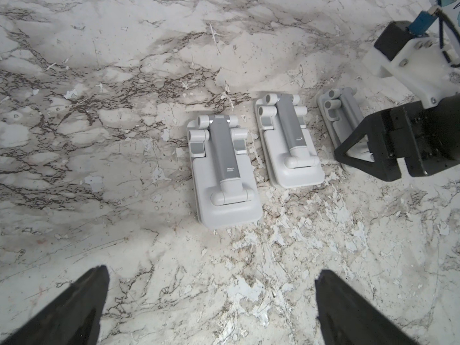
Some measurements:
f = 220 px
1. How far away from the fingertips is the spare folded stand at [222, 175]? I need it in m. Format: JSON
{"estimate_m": 0.126}
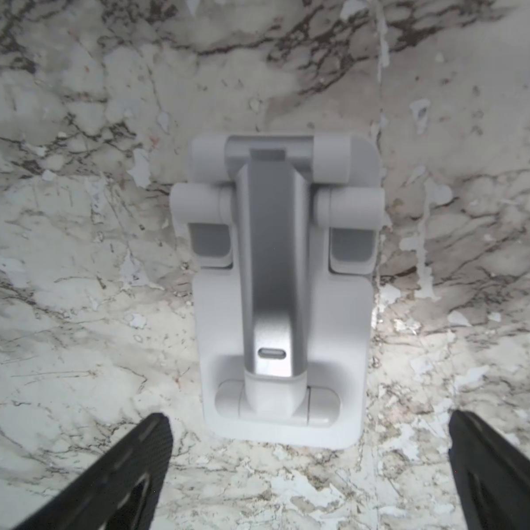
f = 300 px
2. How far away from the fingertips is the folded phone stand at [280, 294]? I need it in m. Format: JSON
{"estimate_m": 0.043}
